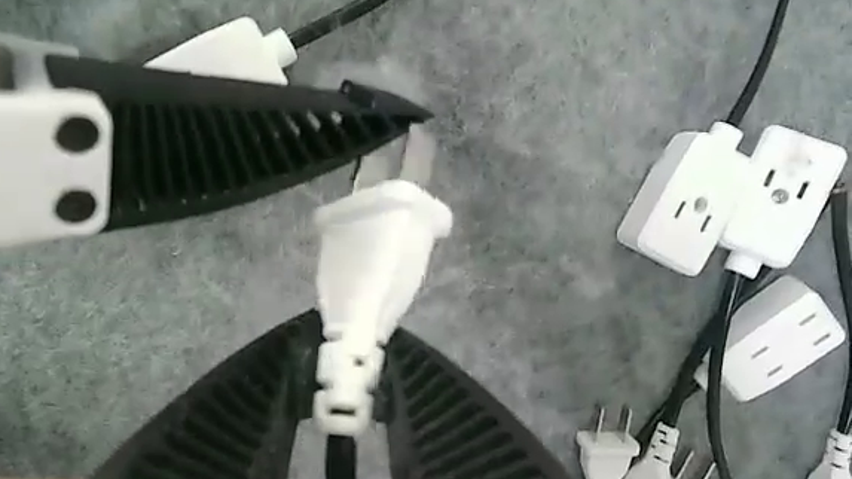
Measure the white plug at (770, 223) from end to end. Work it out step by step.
Actual span ≈ 5.5 cm
Opposite edges: (748, 275), (808, 136)
Apparent span = sqrt((808 - 748)^2 + (275 - 136)^2) = 151 px
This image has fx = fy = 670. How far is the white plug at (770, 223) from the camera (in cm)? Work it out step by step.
Distance = focal length * actual span / apparent span = 670 * 5.5 / 151 = 24.4 cm
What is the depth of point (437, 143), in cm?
24.6
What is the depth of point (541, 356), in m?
0.271
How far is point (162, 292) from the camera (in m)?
0.244
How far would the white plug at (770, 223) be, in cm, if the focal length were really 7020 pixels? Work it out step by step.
Distance = focal length * actual span / apparent span = 7020 * 5.5 / 151 = 255.7 cm
